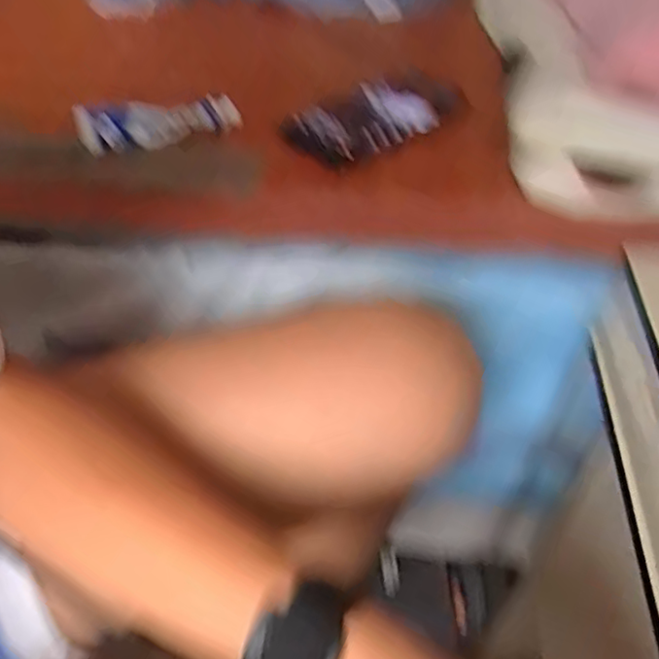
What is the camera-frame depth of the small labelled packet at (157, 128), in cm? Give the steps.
Edges: (77, 132), (242, 118)
Real span parallel to the image plane ≈ 13.8 cm
Span in the image = √((242 - 77)² + (132 - 118)²) = 166 px
Focal length ≈ 620 px
Depth = focal length × real span / span in the image = 620 × 13.8 / 166 = 51.5 cm
